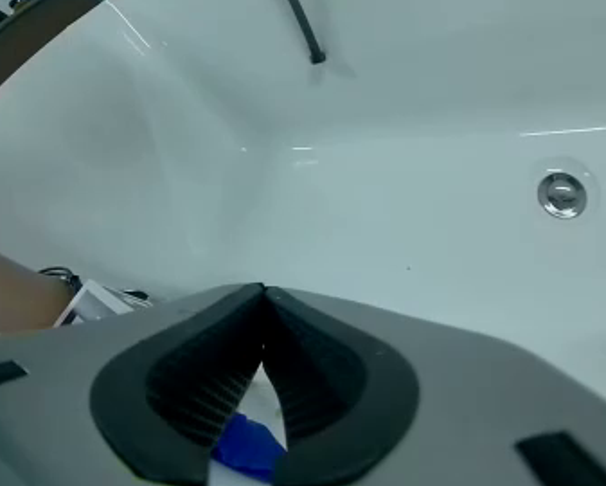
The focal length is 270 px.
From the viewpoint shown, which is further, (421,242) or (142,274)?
(142,274)

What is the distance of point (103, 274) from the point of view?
1.300ft

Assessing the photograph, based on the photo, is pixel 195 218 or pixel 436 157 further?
pixel 195 218

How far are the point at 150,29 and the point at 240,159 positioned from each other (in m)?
0.310

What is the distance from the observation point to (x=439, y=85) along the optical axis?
303 millimetres

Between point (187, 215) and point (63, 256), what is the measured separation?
219 mm

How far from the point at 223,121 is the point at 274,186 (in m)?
0.167

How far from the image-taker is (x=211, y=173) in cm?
48.4

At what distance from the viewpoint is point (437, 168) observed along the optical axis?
1.185 ft

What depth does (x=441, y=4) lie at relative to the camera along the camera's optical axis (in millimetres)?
216

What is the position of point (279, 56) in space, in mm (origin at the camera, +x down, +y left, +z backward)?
(-273, 31, -339)

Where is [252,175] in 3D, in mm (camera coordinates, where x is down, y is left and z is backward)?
(-125, 95, -501)

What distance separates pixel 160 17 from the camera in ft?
1.057

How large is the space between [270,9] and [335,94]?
0.159 meters

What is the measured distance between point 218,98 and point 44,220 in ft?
1.218

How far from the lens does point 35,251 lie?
0.314 metres

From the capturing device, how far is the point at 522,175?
305 millimetres

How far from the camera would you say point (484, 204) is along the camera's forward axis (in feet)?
1.064

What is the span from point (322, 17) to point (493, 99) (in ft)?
0.840

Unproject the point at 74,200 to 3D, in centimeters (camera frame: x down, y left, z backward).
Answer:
(-4.4, 36.0, -34.9)

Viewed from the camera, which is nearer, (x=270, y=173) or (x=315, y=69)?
(x=315, y=69)
